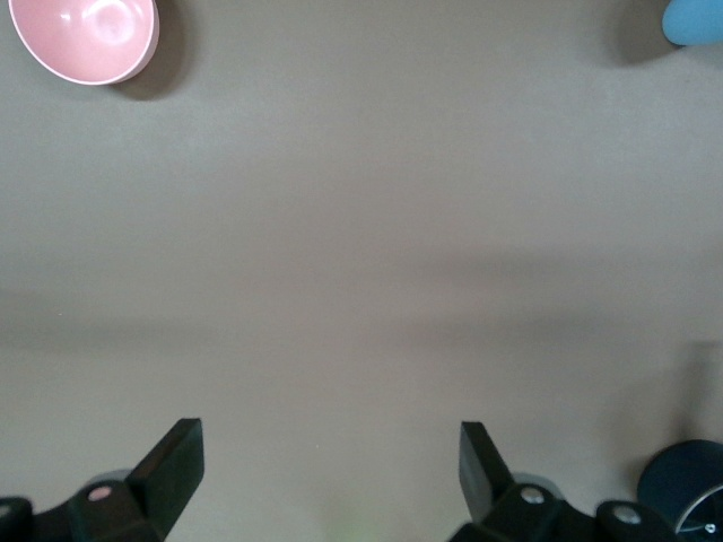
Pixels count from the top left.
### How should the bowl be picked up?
Gently, by its rim.

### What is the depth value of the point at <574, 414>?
The point at <574, 414> sits about 23.7 inches away.

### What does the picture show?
A robot gripper's two dark jaws are over a mostly bare grey surface, with a pink bowl at the top left, part of a blue object at the top right and a dark round object at the bottom right.

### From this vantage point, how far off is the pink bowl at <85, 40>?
Around 18.4 inches.

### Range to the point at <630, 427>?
Roughly 24.0 inches from the viewpoint.

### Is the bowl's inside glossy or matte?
It looks glossy, with bright reflections of light.

